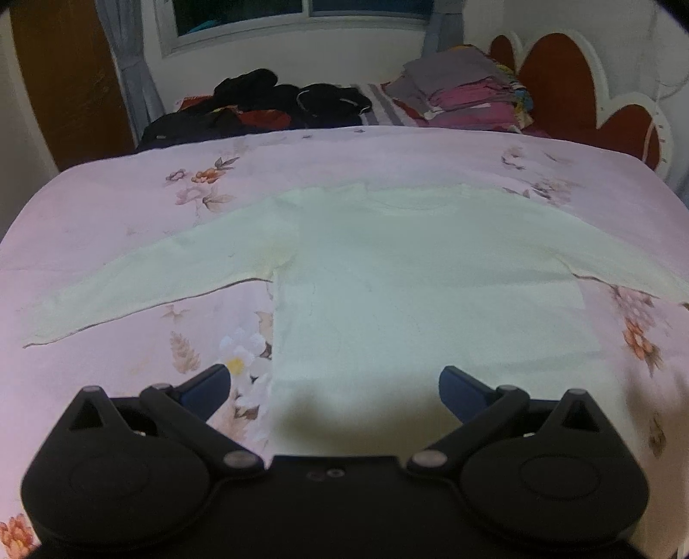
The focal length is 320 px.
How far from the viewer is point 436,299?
0.321 metres

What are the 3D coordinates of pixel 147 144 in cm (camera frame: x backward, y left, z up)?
(-98.4, 73.3, 57.3)

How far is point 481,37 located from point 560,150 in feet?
5.088

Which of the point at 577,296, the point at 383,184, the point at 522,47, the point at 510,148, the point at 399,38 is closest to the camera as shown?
the point at 577,296

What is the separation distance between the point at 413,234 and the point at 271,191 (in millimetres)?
214

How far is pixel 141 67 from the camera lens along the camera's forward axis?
4.191 feet

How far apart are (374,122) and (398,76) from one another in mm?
775

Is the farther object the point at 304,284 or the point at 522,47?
the point at 522,47

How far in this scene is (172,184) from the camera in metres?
0.468

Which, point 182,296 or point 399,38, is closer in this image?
point 182,296

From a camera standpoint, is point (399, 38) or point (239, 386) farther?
point (399, 38)

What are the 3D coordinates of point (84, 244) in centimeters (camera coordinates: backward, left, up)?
(-39.2, 40.4, 7.6)

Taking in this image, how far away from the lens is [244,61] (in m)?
1.489

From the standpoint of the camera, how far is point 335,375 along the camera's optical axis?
0.898 feet

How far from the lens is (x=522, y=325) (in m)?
0.296

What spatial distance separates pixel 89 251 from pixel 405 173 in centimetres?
51.3

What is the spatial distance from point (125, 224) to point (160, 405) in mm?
462

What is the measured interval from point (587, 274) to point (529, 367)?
0.203 meters

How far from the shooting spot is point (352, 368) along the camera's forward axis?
10.93 inches

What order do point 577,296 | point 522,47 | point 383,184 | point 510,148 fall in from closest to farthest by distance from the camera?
point 577,296 < point 383,184 < point 510,148 < point 522,47

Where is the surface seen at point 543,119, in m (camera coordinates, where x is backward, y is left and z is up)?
(-1.159, -1.017, 0.852)

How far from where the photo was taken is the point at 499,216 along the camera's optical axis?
0.407 metres

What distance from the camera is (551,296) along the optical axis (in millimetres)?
318
